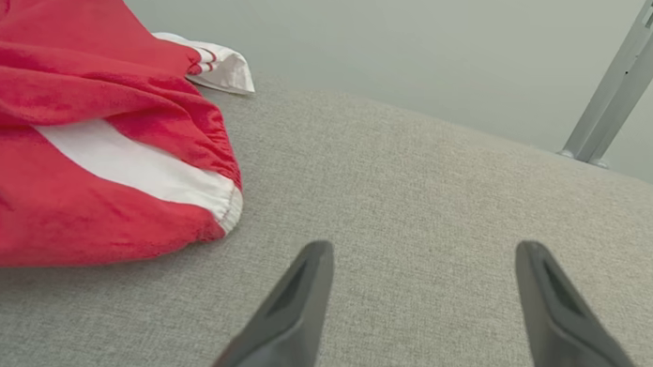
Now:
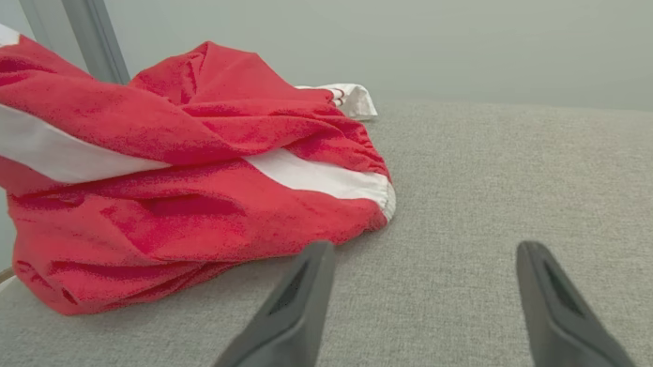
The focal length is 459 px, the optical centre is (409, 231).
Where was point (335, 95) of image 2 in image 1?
[203, 58]
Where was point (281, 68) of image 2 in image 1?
[170, 4]
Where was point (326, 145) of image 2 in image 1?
[160, 127]
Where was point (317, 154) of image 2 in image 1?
[147, 136]
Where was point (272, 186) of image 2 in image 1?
[68, 171]
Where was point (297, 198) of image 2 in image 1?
[99, 193]
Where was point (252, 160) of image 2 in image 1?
[47, 132]
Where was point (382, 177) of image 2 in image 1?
[226, 181]
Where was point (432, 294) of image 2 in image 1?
hidden
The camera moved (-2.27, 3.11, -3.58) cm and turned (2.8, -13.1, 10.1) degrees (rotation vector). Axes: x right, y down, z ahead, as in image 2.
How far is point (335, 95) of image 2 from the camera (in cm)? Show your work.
In image 1: (203, 58)
Lens distortion: small
Without the rotation = (203, 58) rotated by (-2.8, 13.1, -10.1) degrees = (299, 121)
Disparity in x = 299 - 335 = -36 px
Pixels from centre = 299 - 409 = -110 px
Depth = (focal length · move right - pixels from centre · move ahead) / disparity = (459 · (-2.27) - (-110) · (-3.58)) / (-36) = (-1041.93 - 393.8) / (-36) = -1435.73 / (-36) = 39.9 cm
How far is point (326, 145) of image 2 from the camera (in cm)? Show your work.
In image 1: (160, 127)
Lens distortion: small
Without the rotation = (160, 127) rotated by (-2.8, 13.1, -10.1) degrees = (273, 191)
Disparity in x = 273 - 326 = -53 px
Pixels from centre = 273 - 409 = -136 px
Depth = (focal length · move right - pixels from centre · move ahead) / disparity = (459 · (-2.27) - (-136) · (-3.58)) / (-53) = (-1041.93 - 486.88) / (-53) = -1528.81 / (-53) = 28.8 cm
